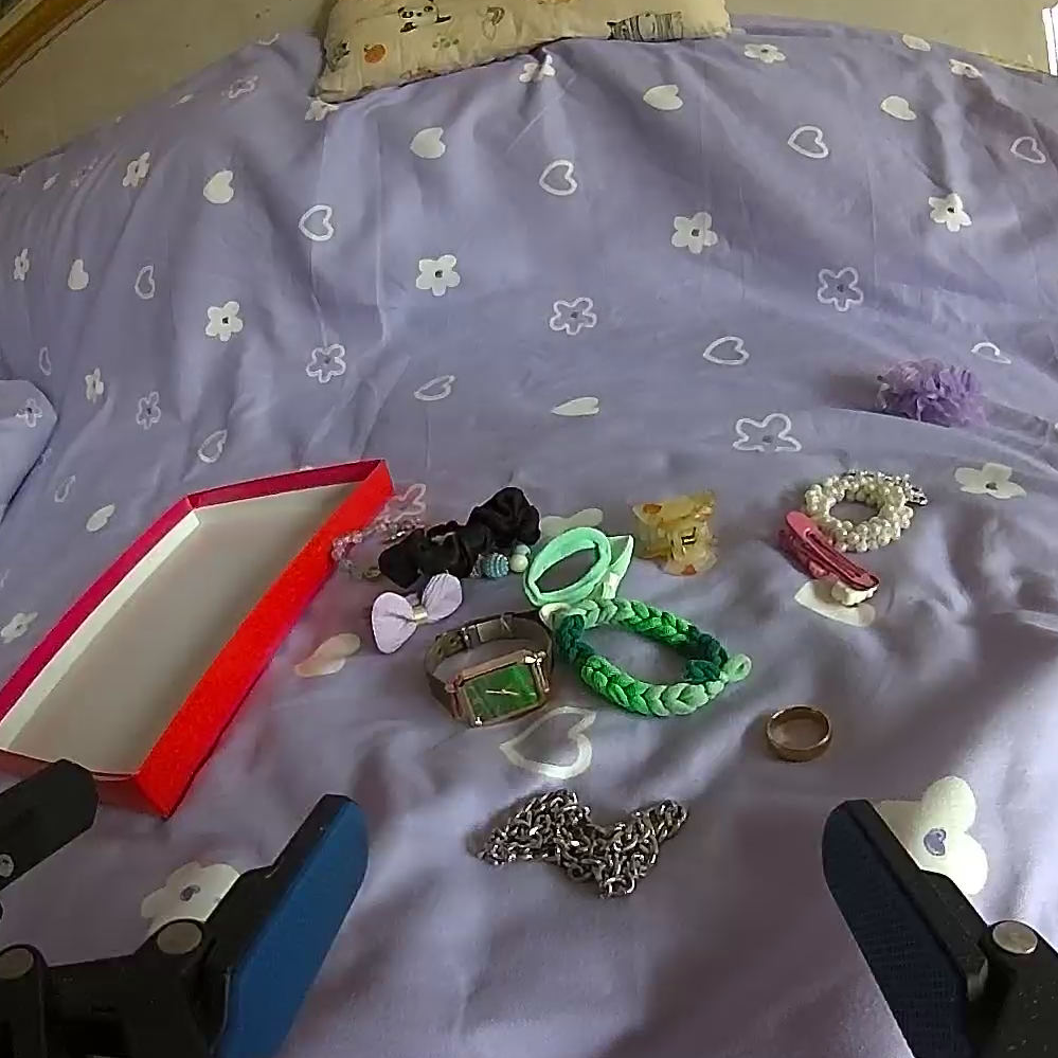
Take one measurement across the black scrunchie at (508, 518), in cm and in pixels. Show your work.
Real span ~ 8.3 cm
Edges: (389, 578), (534, 508)
Span in pixels = sqrt((534 - 389)**2 + (578 - 508)**2) = 161 px
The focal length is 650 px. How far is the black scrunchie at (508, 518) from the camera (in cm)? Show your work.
Depth = focal length * real span / span in pixels = 650 * 8.3 / 161 = 33.5 cm
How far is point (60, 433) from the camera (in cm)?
61.7
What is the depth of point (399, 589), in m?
0.340
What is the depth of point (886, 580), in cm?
27.5
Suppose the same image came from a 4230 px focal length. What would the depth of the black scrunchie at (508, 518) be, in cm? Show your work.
Depth = focal length * real span / span in pixels = 4230 * 8.3 / 161 = 218.1 cm
